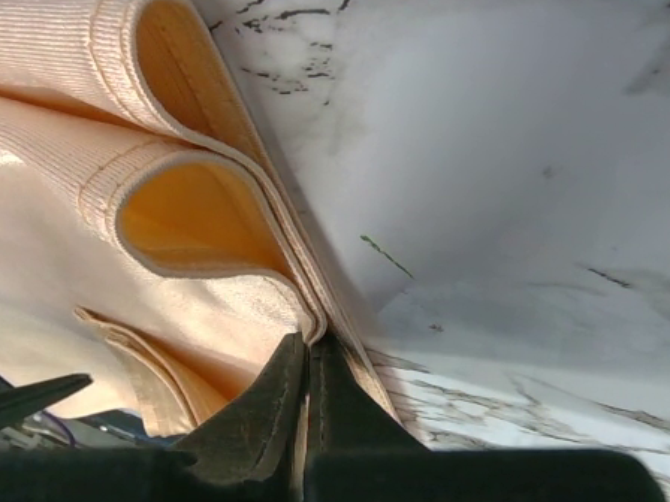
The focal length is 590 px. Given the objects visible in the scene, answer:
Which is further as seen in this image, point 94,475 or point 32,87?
point 32,87

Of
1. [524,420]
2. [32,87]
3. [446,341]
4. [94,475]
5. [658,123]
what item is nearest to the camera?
[94,475]

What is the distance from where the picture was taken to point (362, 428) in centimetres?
8.5

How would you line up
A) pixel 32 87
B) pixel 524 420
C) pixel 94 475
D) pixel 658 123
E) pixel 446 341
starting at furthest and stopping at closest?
1. pixel 524 420
2. pixel 446 341
3. pixel 32 87
4. pixel 658 123
5. pixel 94 475

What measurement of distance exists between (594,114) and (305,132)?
1.55 inches

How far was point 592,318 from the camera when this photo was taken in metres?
0.097

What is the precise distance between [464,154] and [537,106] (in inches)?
0.51

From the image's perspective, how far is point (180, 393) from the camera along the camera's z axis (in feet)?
0.706

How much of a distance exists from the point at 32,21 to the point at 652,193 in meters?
0.079

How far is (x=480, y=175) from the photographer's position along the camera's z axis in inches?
3.14

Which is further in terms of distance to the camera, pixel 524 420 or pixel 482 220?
pixel 524 420

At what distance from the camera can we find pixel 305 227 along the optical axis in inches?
4.27

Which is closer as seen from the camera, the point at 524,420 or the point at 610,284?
the point at 610,284

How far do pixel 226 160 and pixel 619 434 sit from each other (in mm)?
108

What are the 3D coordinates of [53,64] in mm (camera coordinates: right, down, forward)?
(-36, -24, 75)

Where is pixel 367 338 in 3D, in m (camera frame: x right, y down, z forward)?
(0.008, 0.021, 0.140)

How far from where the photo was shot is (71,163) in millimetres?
82

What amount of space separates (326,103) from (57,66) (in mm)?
35

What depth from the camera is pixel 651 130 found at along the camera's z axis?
2.51 inches

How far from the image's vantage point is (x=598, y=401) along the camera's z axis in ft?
0.400

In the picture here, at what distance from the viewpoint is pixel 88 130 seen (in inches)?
3.29

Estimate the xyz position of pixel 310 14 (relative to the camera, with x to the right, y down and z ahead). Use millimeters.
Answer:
(-3, -27, 69)
